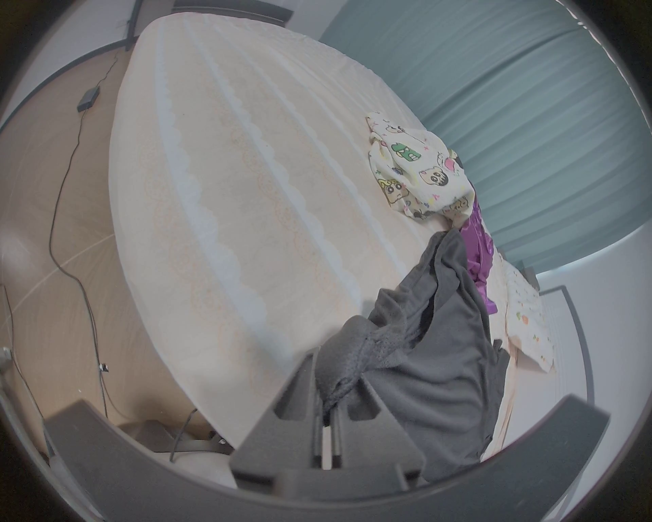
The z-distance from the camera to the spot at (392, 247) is 19.8 centimeters.
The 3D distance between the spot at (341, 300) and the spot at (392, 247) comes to 10.1 centimeters.
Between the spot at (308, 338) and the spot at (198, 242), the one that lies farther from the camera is the spot at (308, 338).
